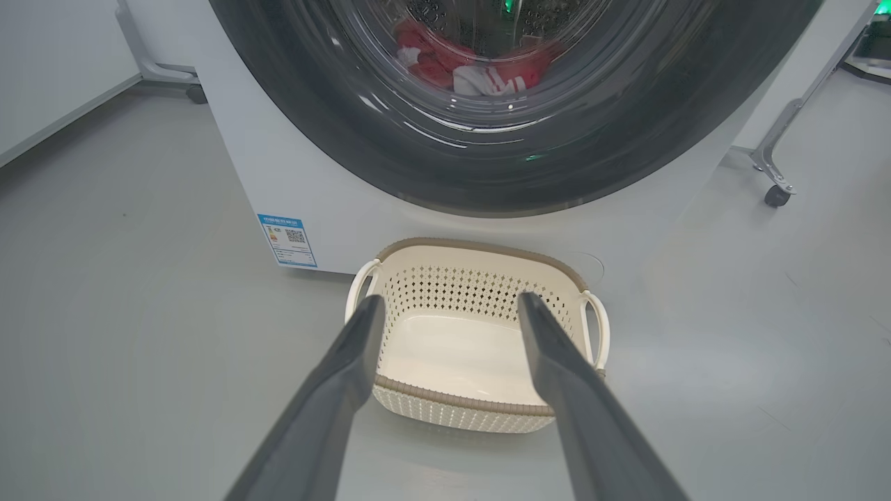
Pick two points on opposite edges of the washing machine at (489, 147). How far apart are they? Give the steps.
Physical span ≈ 57.3 cm
Endpoints: (227, 147), (728, 147)
Apparent span = 728 - 227 = 501 px
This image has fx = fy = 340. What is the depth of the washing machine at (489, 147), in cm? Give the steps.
Depth = focal length * physical span / apparent span = 340 * 57.3 / 501 = 38.9 cm
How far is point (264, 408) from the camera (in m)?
0.432
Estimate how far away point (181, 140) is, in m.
0.827
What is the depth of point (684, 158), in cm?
37.0
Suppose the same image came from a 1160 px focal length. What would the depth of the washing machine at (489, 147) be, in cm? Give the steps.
Depth = focal length * physical span / apparent span = 1160 * 57.3 / 501 = 132.7 cm
